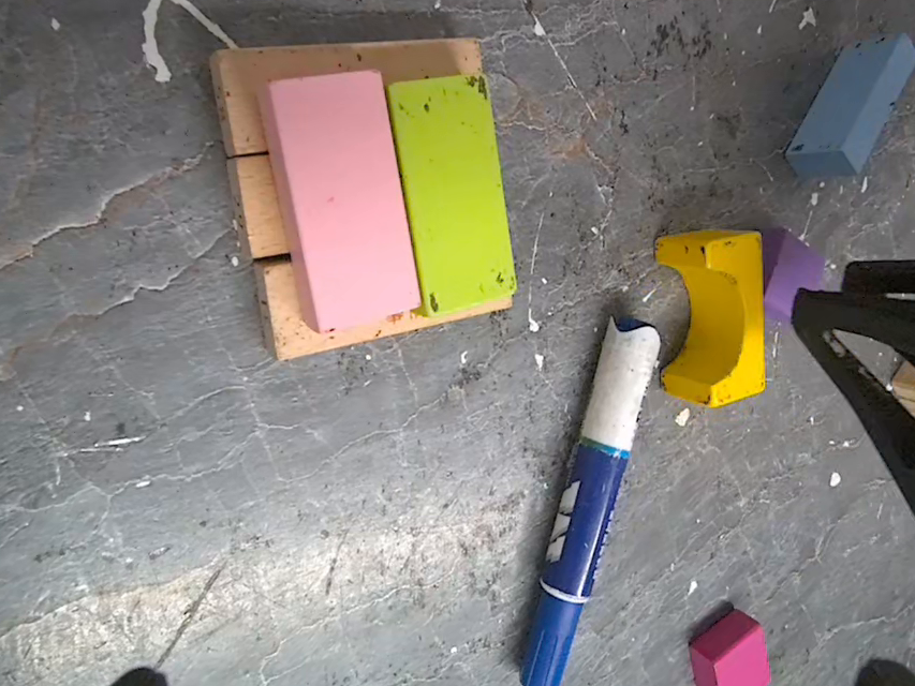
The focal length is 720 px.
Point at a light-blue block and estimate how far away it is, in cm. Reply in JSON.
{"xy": [870, 74], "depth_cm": 29.9}
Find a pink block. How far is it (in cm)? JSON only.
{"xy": [326, 114], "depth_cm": 18.1}
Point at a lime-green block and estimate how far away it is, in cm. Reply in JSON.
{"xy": [441, 114], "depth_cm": 19.7}
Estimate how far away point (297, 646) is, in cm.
22.2
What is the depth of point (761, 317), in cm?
27.3
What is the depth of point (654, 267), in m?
0.28
